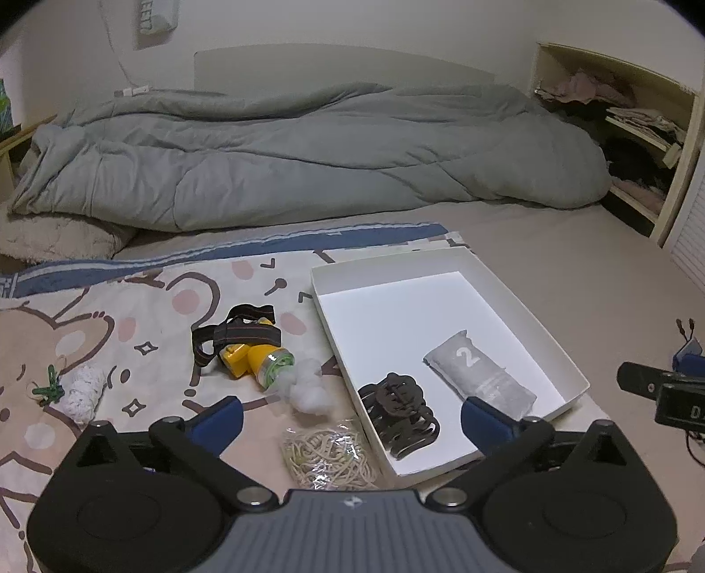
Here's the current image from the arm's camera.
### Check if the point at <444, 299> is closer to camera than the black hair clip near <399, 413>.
No.

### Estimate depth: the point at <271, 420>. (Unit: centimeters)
32.4 centimeters.

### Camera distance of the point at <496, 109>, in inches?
39.2 inches.

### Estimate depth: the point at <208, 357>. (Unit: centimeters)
35.0 centimeters.

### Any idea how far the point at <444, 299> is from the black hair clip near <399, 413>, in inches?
9.8 inches.

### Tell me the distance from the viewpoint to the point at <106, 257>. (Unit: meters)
0.533 meters.

